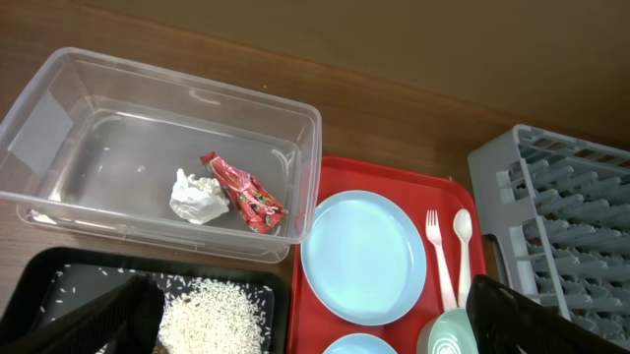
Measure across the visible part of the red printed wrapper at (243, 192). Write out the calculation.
Actual size ~ 13.3 cm
Edge pixels: (207, 154), (274, 225)
Apparent size = sqrt((274 - 207)**2 + (225 - 154)**2) = 98 px
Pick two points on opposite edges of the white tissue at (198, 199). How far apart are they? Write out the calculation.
Actual size ~ 7.0 cm
Edge pixels: (172, 192), (228, 208)
Apparent size = sqrt((228 - 172)**2 + (208 - 192)**2) = 58 px
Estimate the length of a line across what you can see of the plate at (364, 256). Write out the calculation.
Actual size ~ 18.2 cm
Edge pixels: (341, 317), (389, 200)
Apparent size = sqrt((389 - 341)**2 + (317 - 200)**2) = 126 px
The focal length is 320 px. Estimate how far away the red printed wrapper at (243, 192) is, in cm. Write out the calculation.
Depth = focal length * actual size / apparent size = 320 * 13.3 / 98 = 43.4 cm
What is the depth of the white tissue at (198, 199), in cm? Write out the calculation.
Depth = focal length * actual size / apparent size = 320 * 7.0 / 58 = 38.6 cm
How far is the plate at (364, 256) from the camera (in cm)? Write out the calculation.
Depth = focal length * actual size / apparent size = 320 * 18.2 / 126 = 46.2 cm
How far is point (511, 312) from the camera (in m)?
0.074
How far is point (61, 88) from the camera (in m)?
0.367
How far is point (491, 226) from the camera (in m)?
0.521
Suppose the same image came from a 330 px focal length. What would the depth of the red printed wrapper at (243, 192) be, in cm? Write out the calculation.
Depth = focal length * actual size / apparent size = 330 * 13.3 / 98 = 44.8 cm
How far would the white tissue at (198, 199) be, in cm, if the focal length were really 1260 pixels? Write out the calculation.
Depth = focal length * actual size / apparent size = 1260 * 7.0 / 58 = 152.1 cm
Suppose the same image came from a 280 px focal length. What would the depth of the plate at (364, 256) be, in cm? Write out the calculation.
Depth = focal length * actual size / apparent size = 280 * 18.2 / 126 = 40.4 cm
